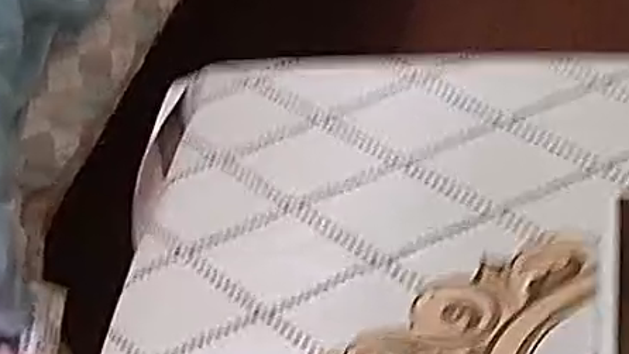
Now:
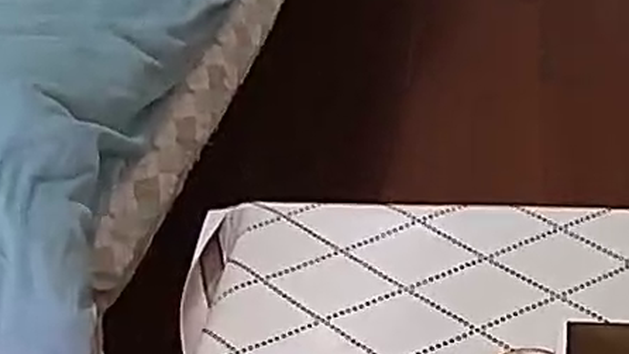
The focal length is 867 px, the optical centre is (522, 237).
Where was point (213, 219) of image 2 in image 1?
[175, 92]
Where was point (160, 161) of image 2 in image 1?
[112, 31]
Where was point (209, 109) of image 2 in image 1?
out of view
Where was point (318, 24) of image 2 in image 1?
out of view
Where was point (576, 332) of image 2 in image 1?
out of view
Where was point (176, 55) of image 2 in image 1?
out of view
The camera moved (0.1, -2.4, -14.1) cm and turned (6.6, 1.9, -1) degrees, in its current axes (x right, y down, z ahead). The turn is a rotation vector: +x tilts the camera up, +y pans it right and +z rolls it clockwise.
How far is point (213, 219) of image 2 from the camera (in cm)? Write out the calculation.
In image 1: (175, 92)
Lens distortion: too large to triangulate
Estimated depth ≈ 72.5 cm
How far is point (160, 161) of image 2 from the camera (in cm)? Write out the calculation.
In image 1: (112, 31)
Lens distortion: too large to triangulate
Estimated depth ≈ 73.1 cm
